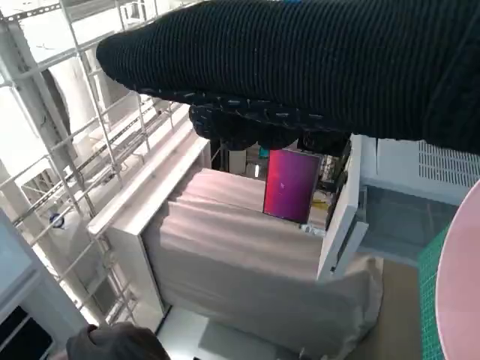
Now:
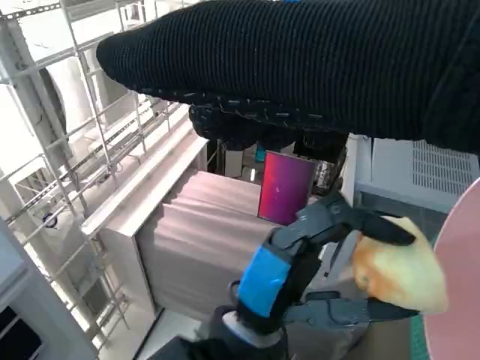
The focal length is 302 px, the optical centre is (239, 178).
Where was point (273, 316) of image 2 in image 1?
moved
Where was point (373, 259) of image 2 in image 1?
moved
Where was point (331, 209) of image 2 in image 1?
moved
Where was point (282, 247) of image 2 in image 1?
moved
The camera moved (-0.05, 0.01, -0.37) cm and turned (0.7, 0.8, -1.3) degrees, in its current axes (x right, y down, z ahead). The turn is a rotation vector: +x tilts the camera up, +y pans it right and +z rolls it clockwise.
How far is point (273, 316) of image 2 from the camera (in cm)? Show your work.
Match in image 1: it moved, so can't triangulate
Estimated depth ≈ 22.4 cm
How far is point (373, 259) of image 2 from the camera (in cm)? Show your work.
Match in image 1: it moved, so can't triangulate
Estimated depth ≈ 20.4 cm
